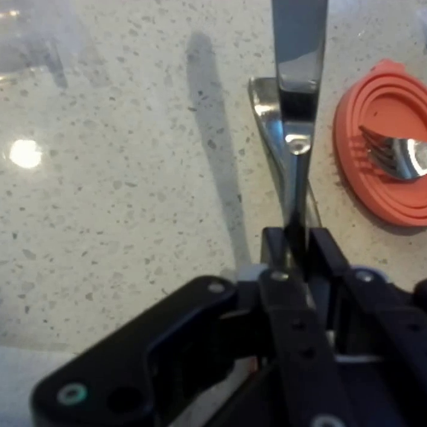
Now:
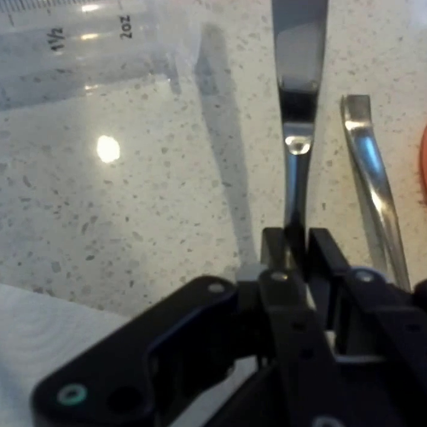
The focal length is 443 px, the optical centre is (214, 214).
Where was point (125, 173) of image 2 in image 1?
[7, 182]
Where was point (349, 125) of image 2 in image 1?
[259, 110]
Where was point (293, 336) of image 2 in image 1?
on the gripper
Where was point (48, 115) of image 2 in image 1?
out of view
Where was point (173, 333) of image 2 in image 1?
on the gripper
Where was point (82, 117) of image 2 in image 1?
out of view
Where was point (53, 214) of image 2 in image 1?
out of view
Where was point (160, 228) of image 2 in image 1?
[57, 242]
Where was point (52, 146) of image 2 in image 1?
out of view
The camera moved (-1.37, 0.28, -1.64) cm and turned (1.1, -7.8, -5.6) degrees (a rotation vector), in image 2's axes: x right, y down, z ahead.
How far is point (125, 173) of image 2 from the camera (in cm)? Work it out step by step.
Same point in image 1: (7, 182)
Lens distortion: small
Corrected for the turn = (7, 182) rotated by (-1.1, 7.8, 5.6) degrees = (80, 176)
Disparity in x = 80 - 125 = -45 px
Pixels from centre = 80 - 214 = -134 px
Depth = (focal length * move right - pixels from centre * move ahead) / disparity = (443 * (-1.37) - (-134) * (-1.64)) / (-45) = (-606.91 - 219.76) / (-45) = -826.67 / (-45) = 18.4 cm
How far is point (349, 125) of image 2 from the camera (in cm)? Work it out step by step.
Same point in image 1: (259, 110)
Lens distortion: small
Corrected for the turn = (259, 110) rotated by (-1.1, 7.8, 5.6) degrees = (331, 124)
Disparity in x = 331 - 349 = -18 px
Pixels from centre = 331 - 214 = 117 px
Depth = (focal length * move right - pixels from centre * move ahead) / disparity = (443 * (-1.37) - 117 * (-1.64)) / (-18) = (-606.91 - (-191.88)) / (-18) = -415.03 / (-18) = 23.1 cm
